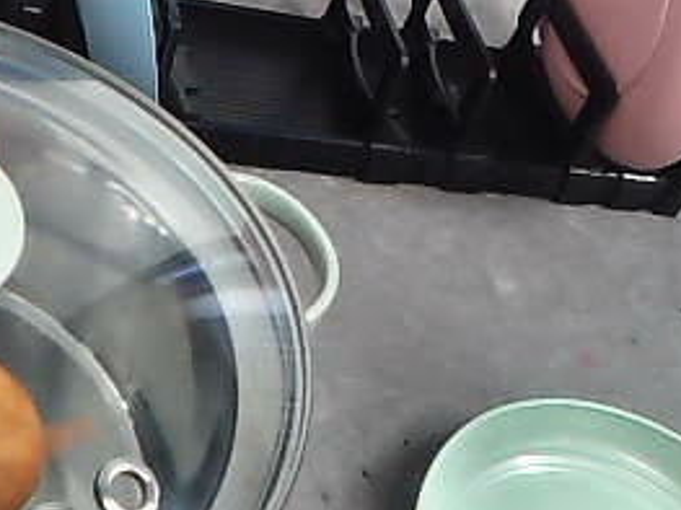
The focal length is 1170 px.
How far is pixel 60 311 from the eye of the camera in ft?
1.400

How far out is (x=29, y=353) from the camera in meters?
0.422

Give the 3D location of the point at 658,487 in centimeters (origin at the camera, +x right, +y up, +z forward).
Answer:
(14.7, -10.8, 54.6)

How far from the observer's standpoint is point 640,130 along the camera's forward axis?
0.644m

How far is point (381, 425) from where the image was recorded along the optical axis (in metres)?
0.526

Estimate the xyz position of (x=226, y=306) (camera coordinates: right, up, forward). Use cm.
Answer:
(-3.5, -1.6, 35.8)

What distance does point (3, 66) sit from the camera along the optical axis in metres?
0.389

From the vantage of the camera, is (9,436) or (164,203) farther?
(164,203)

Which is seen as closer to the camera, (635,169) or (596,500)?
(596,500)

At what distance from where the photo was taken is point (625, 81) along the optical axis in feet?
2.089

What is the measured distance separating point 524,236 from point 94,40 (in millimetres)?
274

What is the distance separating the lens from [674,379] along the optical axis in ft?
2.037

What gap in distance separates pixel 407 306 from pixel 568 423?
3.84 inches

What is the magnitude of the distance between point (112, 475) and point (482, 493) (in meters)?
0.277

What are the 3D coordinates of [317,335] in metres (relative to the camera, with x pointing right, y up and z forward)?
(-0.011, -0.038, 0.550)

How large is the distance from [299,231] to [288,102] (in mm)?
256

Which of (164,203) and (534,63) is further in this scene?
(534,63)

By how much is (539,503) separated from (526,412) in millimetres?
41

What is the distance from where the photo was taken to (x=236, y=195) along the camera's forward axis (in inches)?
15.03

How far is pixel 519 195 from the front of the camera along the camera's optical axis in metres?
0.682

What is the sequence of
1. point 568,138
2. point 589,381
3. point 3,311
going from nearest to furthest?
1. point 3,311
2. point 589,381
3. point 568,138

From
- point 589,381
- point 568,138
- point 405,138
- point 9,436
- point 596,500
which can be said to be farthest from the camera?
point 568,138

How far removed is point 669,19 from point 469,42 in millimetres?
104
